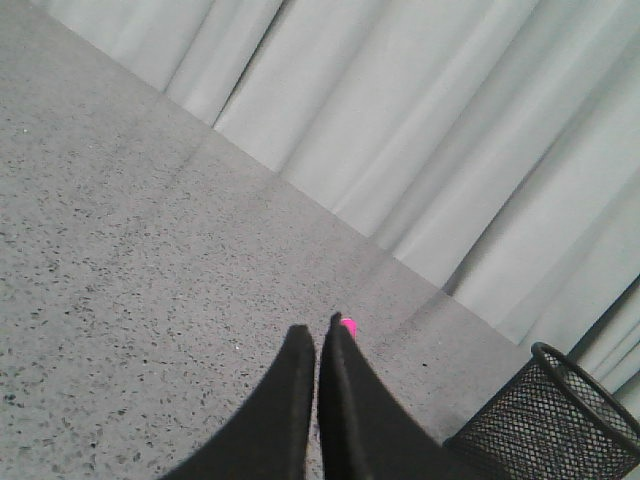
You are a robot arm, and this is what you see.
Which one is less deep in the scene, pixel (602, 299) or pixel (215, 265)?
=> Pixel (215, 265).
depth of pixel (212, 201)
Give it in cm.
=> 44cm.
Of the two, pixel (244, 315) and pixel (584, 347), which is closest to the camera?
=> Pixel (244, 315).
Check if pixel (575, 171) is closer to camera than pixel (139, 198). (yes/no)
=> No.
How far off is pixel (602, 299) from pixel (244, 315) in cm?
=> 66cm.
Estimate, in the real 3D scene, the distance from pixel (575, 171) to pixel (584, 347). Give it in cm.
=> 31cm.
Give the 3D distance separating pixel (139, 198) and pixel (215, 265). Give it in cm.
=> 8cm.
